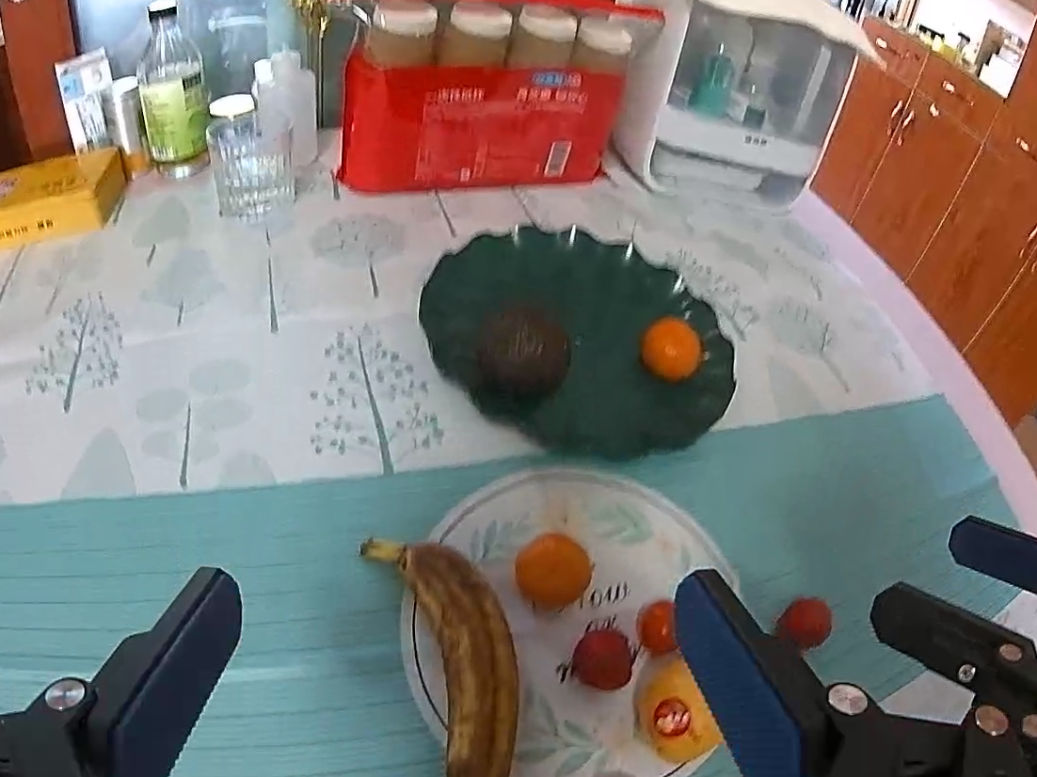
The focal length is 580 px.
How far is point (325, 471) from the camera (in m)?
0.344
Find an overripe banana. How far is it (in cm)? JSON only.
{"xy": [477, 675], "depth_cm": 24.6}
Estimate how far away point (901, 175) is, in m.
1.472
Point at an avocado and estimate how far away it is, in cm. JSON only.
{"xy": [521, 348], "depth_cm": 35.1}
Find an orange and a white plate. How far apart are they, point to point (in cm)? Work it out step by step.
Orange: at (672, 348), depth ≈ 39.2 cm
White plate: at (576, 760), depth ≈ 25.0 cm
Difference across the image ≈ 24.2 cm
Depth difference = 39.2 − 25.0 = 14.2 cm
Straight-line distance = √(difference across the image² + depth difference²) = √(24.2² + 14.2²) = 28.1 cm
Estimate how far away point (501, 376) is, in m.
0.357
